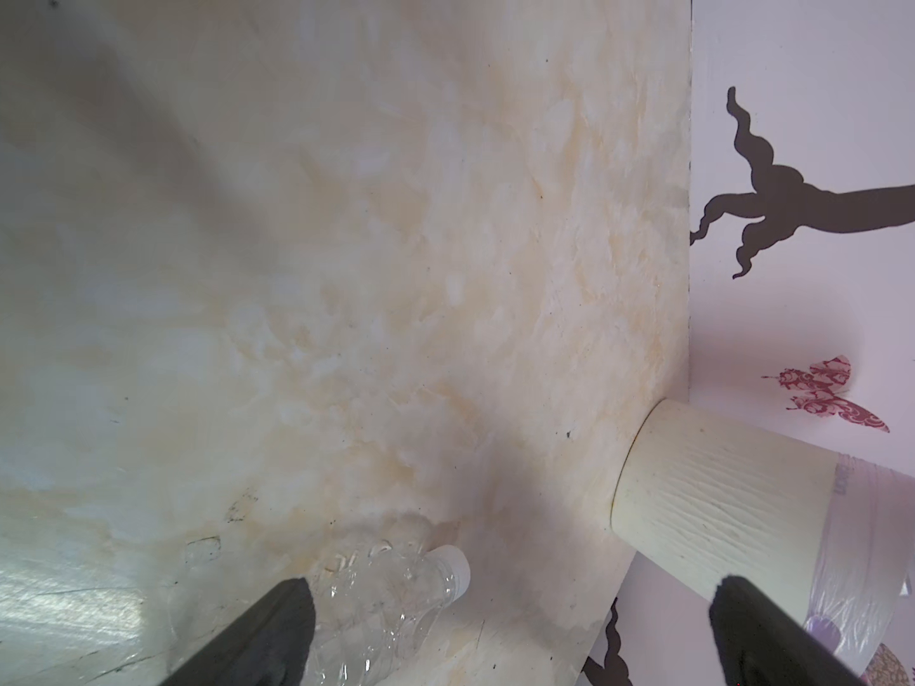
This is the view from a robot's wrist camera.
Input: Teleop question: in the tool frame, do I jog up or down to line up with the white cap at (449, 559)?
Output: down
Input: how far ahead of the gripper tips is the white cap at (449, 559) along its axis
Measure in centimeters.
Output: 15.6 cm
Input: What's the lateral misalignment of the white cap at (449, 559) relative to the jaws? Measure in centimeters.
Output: left by 4.1 cm
